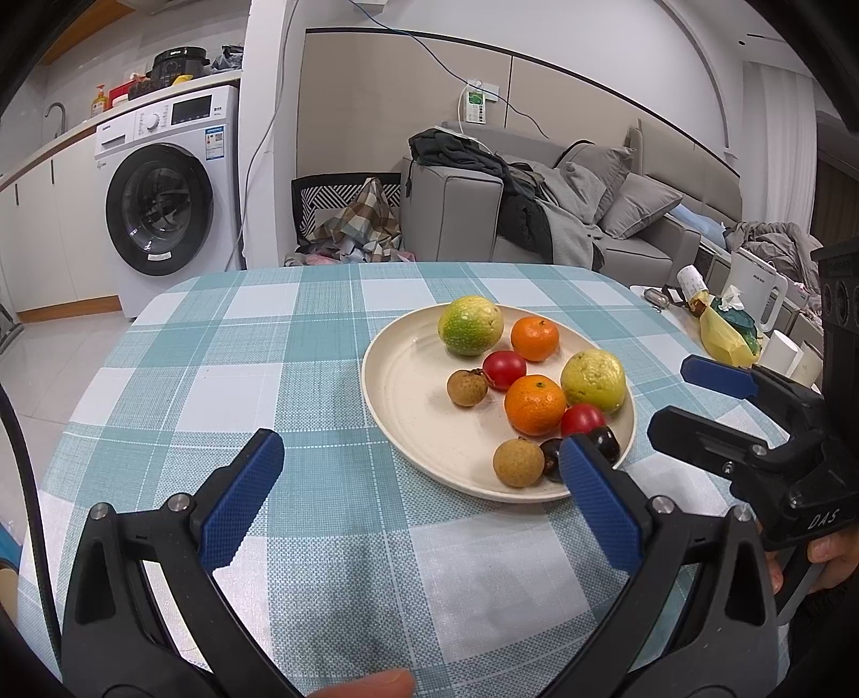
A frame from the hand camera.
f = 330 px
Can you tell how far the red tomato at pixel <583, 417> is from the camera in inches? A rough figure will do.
Roughly 7 inches
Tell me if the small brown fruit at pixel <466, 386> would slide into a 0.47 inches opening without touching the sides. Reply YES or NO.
NO
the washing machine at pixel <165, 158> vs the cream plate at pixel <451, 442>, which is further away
The washing machine
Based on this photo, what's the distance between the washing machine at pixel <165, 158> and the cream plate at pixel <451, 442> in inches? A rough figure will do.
Roughly 47 inches
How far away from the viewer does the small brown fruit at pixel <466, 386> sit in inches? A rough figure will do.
Roughly 8 inches
